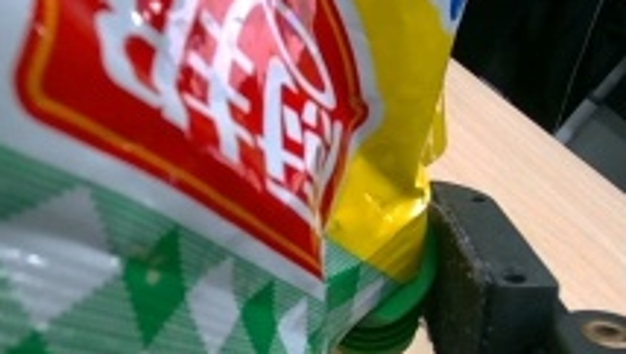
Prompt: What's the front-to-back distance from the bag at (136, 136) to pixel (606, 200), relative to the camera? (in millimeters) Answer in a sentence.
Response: The range offset of pixel (606, 200) beyond the bag at (136, 136) is 443 mm.

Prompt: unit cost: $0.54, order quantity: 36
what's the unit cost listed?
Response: The unit cost is $0.54.

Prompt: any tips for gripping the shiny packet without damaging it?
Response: Squeeze it gently, since the thin wrapper could crumple or tear.

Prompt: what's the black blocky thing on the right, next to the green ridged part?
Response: Part of the gripper

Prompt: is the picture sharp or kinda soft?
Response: Soft and a bit blurry

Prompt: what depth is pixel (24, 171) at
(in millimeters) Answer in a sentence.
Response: Pixel (24, 171) appears at a camera distance of 43 mm.

